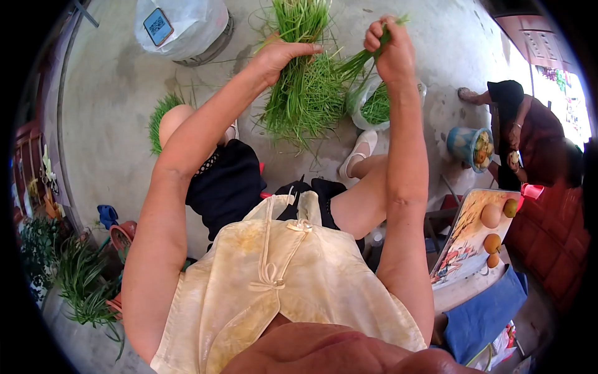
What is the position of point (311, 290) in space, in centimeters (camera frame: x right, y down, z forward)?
(1.1, 12.3, 19.5)

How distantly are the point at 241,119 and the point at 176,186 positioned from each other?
1.782 ft

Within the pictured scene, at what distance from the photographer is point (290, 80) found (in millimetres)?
301

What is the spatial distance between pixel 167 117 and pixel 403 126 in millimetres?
429

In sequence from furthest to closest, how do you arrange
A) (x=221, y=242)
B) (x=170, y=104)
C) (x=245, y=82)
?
(x=170, y=104), (x=245, y=82), (x=221, y=242)

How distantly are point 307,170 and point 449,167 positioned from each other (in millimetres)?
857

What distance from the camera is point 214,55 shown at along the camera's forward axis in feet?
2.011

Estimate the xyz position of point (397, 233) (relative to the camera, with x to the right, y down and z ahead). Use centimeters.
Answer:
(15.6, 8.2, 27.7)

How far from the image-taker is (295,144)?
2.584ft

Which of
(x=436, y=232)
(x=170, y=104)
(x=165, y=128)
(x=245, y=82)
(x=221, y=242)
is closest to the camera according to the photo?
(x=221, y=242)

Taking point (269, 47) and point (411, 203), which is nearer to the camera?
point (269, 47)

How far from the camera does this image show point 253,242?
0.274 meters

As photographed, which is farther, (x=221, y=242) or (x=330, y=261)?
(x=330, y=261)

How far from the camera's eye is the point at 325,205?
0.510 metres

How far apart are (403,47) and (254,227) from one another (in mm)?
366

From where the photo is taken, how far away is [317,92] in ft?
2.283

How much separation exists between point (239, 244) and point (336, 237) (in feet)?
0.528

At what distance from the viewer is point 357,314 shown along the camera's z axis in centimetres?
18.2

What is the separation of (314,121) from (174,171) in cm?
59.7

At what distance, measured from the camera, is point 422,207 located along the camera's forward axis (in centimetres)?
30.3

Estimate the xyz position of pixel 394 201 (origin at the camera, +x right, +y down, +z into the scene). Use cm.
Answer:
(17.8, 3.6, 33.9)

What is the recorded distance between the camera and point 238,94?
0.843ft
